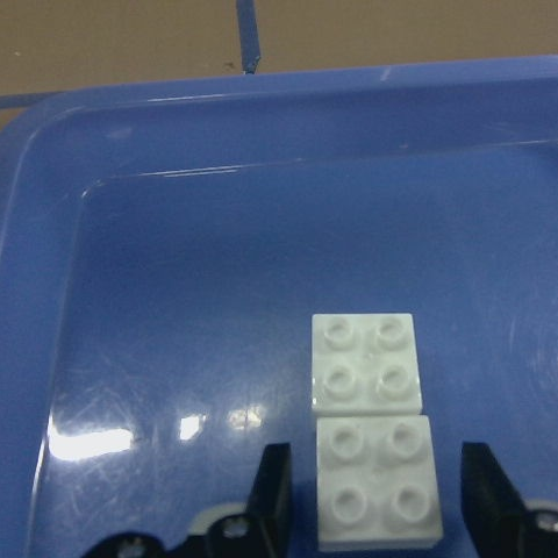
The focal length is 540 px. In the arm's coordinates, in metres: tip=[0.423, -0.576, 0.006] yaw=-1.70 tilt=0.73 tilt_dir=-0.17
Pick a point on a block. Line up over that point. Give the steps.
Block: at (378, 496)
Going straight down, the gripper lands at: (377, 477)
Error right in the image ≈ -0.001 m
Error up in the image ≈ -0.010 m
Image right, in the arm's axes = (cos(yaw), sin(yaw)) = (cos(-1.70), sin(-1.70)) = (-0.129, -0.992)
Image up, in the arm's axes = (-sin(yaw), cos(yaw)) = (0.992, -0.129)
Move = error right · image right + error up · image up = -0.001 · (-0.129, -0.992) + (-0.010) · (0.992, -0.129) = (-0.010, 0.002) m
Target = tip + move = (0.423, -0.576) + (-0.010, 0.002) = (0.413, -0.574) m
Length of the move = √((-0.010)² + 0.002²) = 0.010 m
Lined up already (within 0.02 m)? 0.010 < 0.02, so yes
